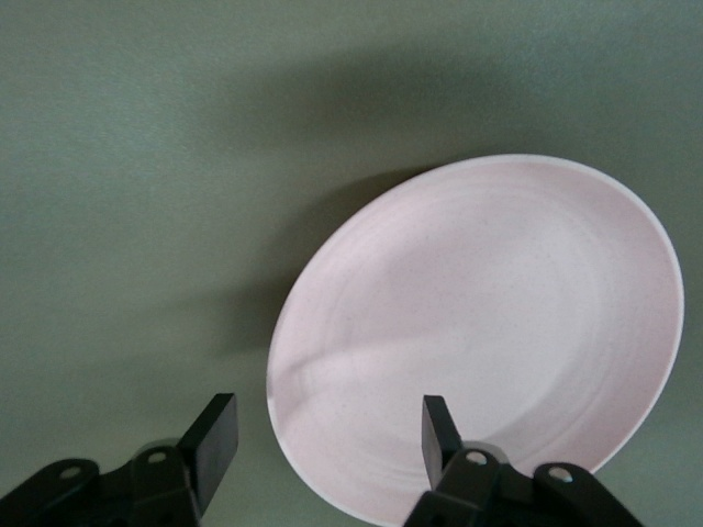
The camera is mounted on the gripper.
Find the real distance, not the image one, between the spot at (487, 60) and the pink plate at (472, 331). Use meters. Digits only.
0.118
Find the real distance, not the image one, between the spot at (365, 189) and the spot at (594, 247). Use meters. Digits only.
0.108
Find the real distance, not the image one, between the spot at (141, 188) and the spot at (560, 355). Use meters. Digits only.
0.208
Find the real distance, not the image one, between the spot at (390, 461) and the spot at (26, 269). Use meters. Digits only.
0.184
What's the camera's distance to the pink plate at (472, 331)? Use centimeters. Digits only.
20.4
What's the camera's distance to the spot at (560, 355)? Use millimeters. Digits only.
215
